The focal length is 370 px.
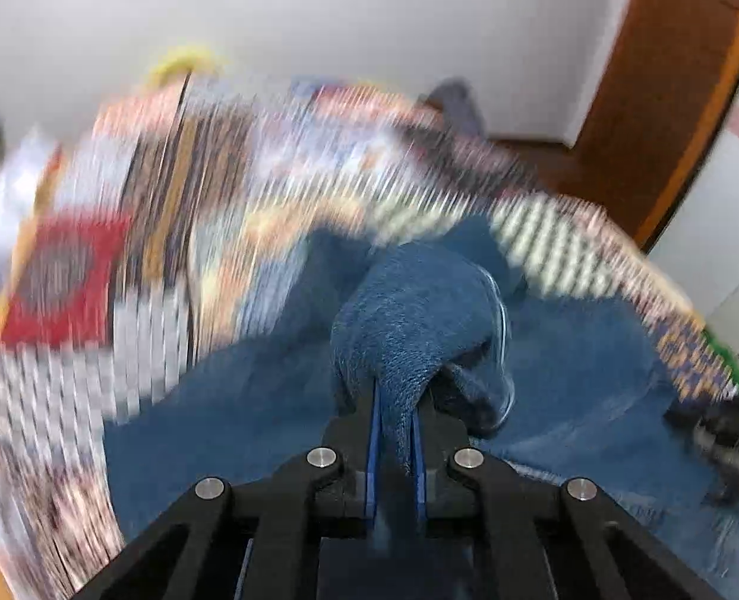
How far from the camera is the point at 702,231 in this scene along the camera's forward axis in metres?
0.82

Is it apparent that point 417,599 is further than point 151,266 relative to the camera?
No

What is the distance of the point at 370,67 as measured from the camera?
1.29m

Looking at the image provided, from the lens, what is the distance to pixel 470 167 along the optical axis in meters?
0.48

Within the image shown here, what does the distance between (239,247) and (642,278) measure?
1.545 feet

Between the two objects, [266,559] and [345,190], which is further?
[345,190]

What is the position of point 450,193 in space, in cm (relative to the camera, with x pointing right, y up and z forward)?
(10.0, 13.3, 43.3)

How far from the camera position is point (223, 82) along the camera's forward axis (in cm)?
53.8

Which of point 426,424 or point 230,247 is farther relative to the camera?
point 230,247

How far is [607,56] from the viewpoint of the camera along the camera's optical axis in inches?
55.54

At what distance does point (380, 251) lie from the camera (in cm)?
30.7

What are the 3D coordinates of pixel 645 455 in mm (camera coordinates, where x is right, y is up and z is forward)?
(212, -124, 204)

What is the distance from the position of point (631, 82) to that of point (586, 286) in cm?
193.3

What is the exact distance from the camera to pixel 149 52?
906mm

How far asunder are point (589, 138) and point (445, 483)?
237.8cm

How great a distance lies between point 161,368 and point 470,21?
66.70 inches

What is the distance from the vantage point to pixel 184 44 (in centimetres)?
94.8

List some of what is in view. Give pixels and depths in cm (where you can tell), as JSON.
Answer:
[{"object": "wooden door", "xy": [692, 62]}, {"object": "patterned bedspread", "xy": [158, 281], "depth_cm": 31.1}]
